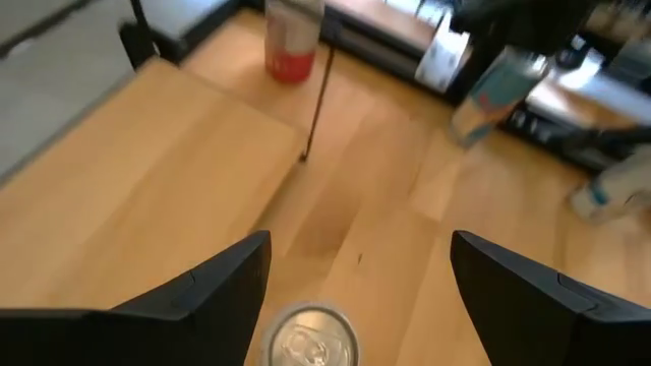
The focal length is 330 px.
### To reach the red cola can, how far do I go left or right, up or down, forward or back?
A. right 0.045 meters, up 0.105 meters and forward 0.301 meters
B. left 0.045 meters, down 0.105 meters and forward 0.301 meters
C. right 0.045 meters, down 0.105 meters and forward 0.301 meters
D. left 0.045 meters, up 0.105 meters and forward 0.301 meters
D

